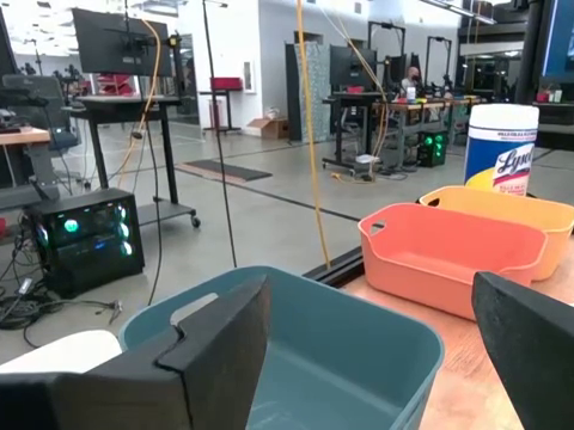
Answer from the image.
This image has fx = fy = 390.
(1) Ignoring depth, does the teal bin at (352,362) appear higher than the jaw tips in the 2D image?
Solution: no
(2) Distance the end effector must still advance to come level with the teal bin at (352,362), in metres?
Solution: 0.164
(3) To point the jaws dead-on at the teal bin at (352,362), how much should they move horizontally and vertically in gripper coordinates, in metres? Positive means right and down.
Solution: [0.005, 0.166]
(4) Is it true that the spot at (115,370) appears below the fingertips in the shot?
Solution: yes
